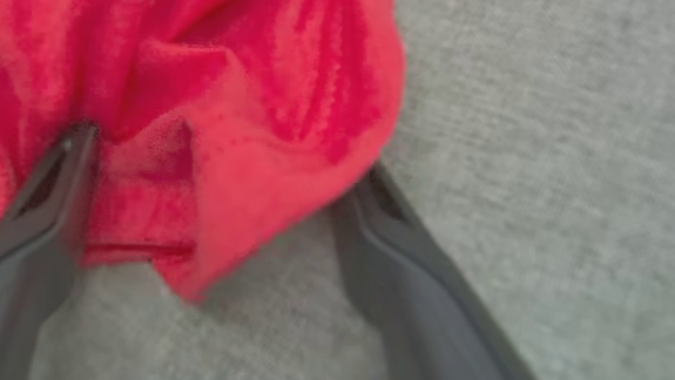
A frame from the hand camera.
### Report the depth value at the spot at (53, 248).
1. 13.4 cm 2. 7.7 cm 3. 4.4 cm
2

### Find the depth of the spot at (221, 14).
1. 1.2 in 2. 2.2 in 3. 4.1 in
3

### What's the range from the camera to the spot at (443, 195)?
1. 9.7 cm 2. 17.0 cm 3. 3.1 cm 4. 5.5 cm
1

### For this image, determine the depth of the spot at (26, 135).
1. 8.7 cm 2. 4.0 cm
1

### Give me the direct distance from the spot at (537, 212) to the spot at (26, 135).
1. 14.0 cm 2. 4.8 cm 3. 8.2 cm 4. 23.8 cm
3

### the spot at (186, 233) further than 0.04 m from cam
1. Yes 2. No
1

